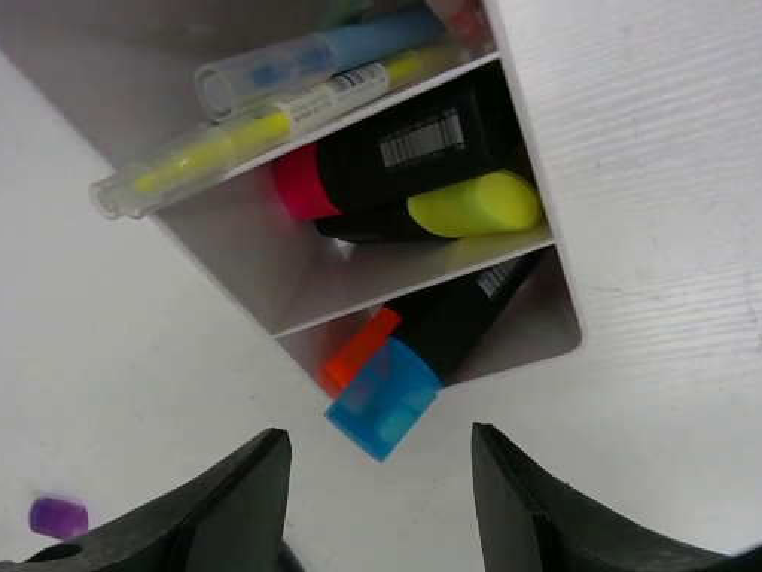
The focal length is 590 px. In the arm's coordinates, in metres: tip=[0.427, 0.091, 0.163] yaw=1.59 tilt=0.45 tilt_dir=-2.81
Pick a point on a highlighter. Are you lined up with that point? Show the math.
Highlighter: pixel (405, 373)
Going straight down, the gripper lands at: (406, 353)
Error right in the picture: about 0.000 m
Error up in the picture: about -0.006 m
Picture right, in the arm's axes = (cos(yaw), sin(yaw)) = (cos(1.59), sin(1.59)) = (-0.019, 1.000)
Picture up, in the arm's axes = (-sin(yaw), cos(yaw)) = (-1.000, -0.019)
Move = error right * picture right + error up * picture up = 0.000 * (-0.019, 1.000) + (-0.006) * (-1.000, -0.019) = (0.006, 0.000) m
New position = tip + move = (0.427, 0.091) + (0.006, 0.000) = (0.433, 0.091) m
Distance to move = sqrt(0.006^2 + 0.000^2) = 0.006 m
Lined up (within 0.02 m)? 0.006 < 0.02, so yes
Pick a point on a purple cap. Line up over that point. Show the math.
Purple cap: pixel (61, 520)
Going straight down, the gripper lands at: (406, 353)
Error right in the picture: about -0.228 m
Error up in the picture: about -0.163 m
Picture right, in the arm's axes = (cos(yaw), sin(yaw)) = (cos(1.59), sin(1.59)) = (-0.019, 1.000)
Picture up, in the arm's axes = (-sin(yaw), cos(yaw)) = (-1.000, -0.019)
Move = error right * picture right + error up * picture up = -0.228 * (-0.019, 1.000) + (-0.163) * (-1.000, -0.019) = (0.167, -0.225) m
New position = tip + move = (0.427, 0.091) + (0.167, -0.225) = (0.594, -0.134) m
Distance to move = sqrt(0.167^2 + (-0.225)^2) = 0.280 m
Lined up before the move (within 0.02 m)? 0.280 >= 0.02, so no
